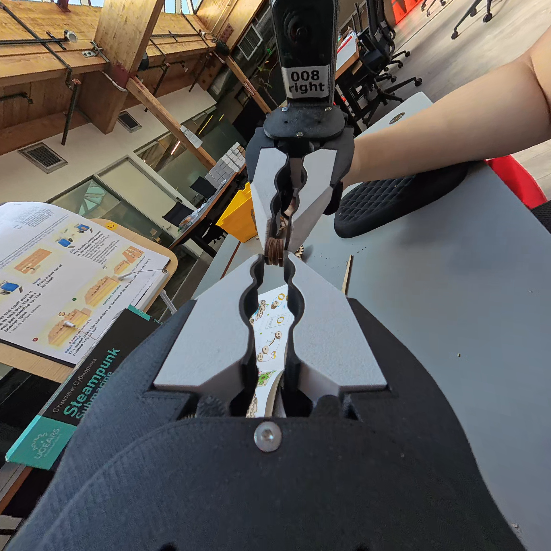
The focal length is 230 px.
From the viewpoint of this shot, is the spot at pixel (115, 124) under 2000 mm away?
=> No.
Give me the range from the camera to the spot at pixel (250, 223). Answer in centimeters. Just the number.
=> 67.6
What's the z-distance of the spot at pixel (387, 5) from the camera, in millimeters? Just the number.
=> 4623
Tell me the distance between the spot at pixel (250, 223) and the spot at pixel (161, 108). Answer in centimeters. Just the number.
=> 485.8
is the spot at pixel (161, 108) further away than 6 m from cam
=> No.
